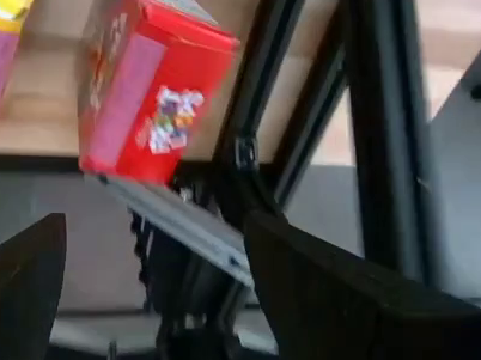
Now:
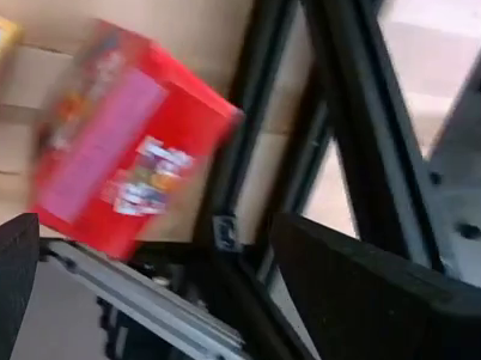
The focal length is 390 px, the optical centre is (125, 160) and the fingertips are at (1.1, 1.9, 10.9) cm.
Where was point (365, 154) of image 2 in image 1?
[369, 96]
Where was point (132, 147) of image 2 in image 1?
[150, 98]
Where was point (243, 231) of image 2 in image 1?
[262, 152]
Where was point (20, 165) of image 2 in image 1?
[60, 91]
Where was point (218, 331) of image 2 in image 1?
[231, 237]
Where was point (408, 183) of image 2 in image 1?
[406, 121]
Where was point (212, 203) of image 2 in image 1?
[234, 125]
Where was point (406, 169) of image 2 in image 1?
[407, 109]
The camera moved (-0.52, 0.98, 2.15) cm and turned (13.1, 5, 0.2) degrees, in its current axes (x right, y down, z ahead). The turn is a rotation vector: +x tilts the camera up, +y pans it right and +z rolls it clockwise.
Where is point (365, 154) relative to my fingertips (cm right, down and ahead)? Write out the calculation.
Same point in image 1: (369, 96)
Lens distortion: small
Corrected for the turn = (369, 96) rotated by (-13.1, -5, -0.2) degrees = (322, 186)
Shift in x = 322 - 365 = -43 px
Pixels from centre = 322 - 125 = 197 px
Depth = (focal length × move right - pixels from centre × move ahead) / shift = (390 × (-0.52) - 197 × 2.15) / (-43) = (-202.8 - 423.55) / (-43) = -626.35 / (-43) = 14.6 cm
Right of the camera = (x - centre x) × depth / focal length = (365 - 125) × 14.6 / 390 = 9.0 cm
Down from the camera = (y - centre y) × depth / focal length = (154 - 160) × 14.6 / 390 = -0.2 cm
Offset = (right, down, depth) - fingertips = (9.0, -0.2, 14.6) - (1.1, 1.9, 10.9) = (7.9, -2.1, 3.7) cm
Between the fingers? no
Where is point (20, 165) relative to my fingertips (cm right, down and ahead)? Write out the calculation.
Same point in image 1: (60, 91)
Lens distortion: small, but the parallax is too slight for a reliable depth
Estimated depth ≈ 24.9 cm
Right of the camera = (x - centre x) × depth / focal length = (20 - 125) × 24.9 / 390 = -6.7 cm
Down from the camera = (y - centre y) × depth / focal length = (165 - 160) × 24.9 / 390 = 0.3 cm
Offset = (right, down, depth) - fingertips = (-6.7, 0.3, 24.9) - (1.1, 1.9, 10.9) = (-7.8, -1.6, 14.0) cm
Between the fingers? no
